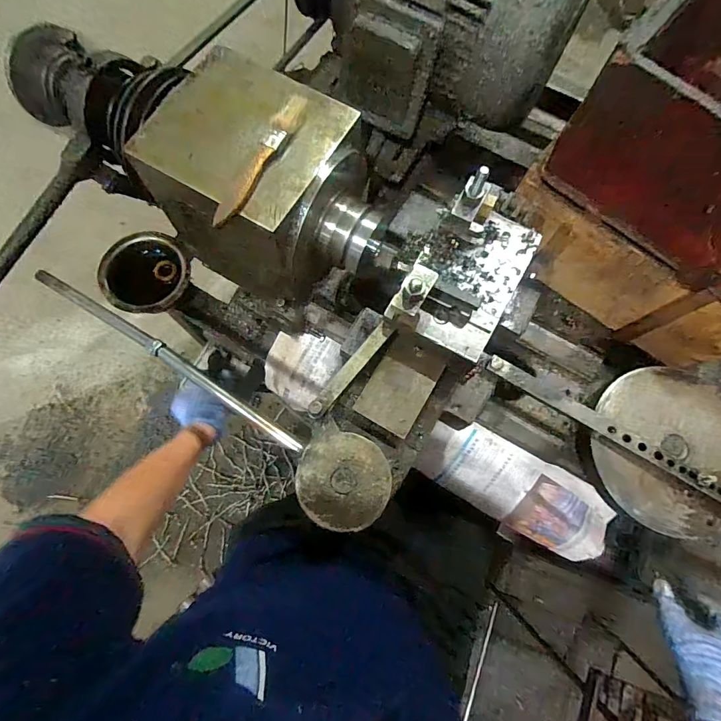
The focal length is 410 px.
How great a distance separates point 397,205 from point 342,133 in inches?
14.05

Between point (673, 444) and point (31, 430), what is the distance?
1686 mm

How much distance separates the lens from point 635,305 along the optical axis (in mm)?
597

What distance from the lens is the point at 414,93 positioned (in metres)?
0.537

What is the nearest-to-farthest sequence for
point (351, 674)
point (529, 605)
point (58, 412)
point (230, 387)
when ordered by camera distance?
point (351, 674), point (230, 387), point (529, 605), point (58, 412)

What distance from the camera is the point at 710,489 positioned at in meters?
0.448

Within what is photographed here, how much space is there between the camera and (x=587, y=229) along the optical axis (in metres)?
0.550

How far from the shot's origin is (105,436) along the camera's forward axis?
1336 mm

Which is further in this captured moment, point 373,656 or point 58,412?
point 58,412

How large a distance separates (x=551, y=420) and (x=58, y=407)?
1.503 m

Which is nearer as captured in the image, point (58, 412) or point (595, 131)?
point (595, 131)

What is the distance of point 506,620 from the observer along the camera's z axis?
3.928 ft

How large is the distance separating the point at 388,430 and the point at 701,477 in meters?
0.338

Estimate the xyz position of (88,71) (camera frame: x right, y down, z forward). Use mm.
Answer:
(-294, -311, 439)

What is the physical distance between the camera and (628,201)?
492mm

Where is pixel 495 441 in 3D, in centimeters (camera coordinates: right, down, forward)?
(19.0, 11.6, 57.9)

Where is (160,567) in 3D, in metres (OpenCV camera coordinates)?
(-0.594, 0.617, 1.163)

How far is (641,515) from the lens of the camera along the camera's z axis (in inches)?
18.13

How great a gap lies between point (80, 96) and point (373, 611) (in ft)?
2.346

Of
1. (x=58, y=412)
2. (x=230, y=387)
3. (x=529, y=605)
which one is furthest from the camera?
(x=58, y=412)

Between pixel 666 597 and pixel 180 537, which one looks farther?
pixel 180 537

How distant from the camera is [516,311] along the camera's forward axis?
0.521m

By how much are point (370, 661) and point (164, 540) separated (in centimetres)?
92.8
